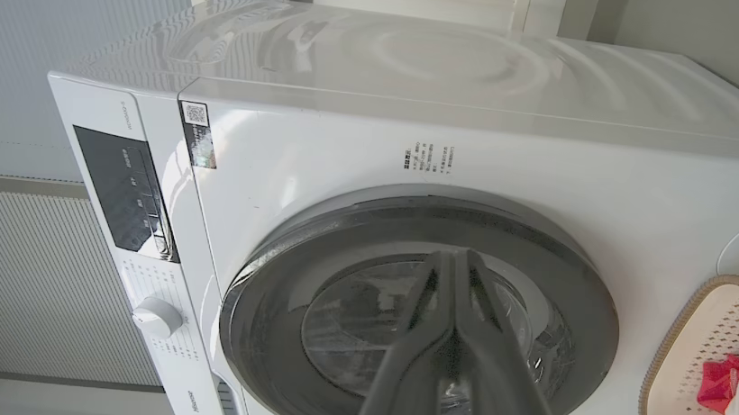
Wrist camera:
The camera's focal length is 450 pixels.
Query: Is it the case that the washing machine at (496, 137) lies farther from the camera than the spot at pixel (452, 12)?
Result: no
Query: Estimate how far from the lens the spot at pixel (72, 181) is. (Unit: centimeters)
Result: 164.9 cm
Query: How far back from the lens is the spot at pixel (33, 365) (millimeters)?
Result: 2215 mm
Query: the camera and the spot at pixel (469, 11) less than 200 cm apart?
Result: yes
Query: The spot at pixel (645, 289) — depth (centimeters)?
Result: 48.2 cm
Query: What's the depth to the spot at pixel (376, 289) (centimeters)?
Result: 55.2 cm
